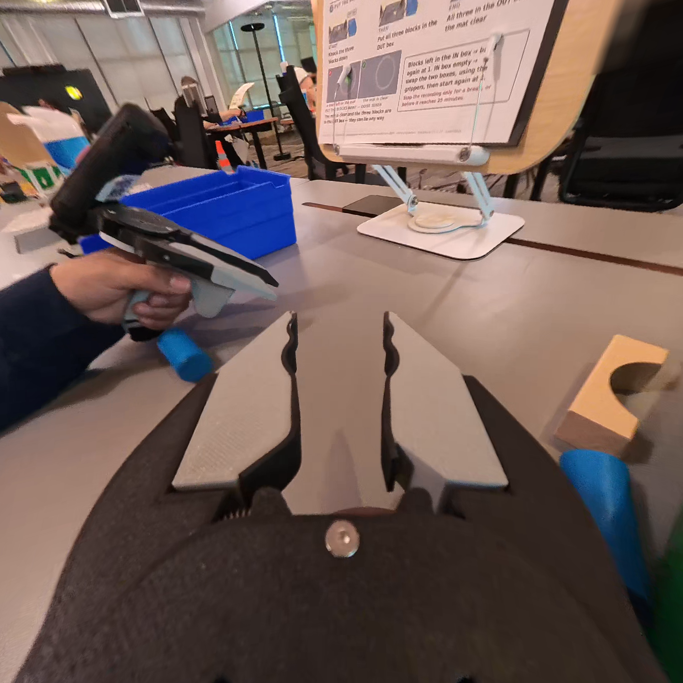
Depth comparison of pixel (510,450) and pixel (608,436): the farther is pixel (608,436).
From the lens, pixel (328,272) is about 40.3 cm away.
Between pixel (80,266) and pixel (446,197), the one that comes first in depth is pixel (80,266).
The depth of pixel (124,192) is 26.1 cm.
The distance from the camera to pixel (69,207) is 23.5 cm.
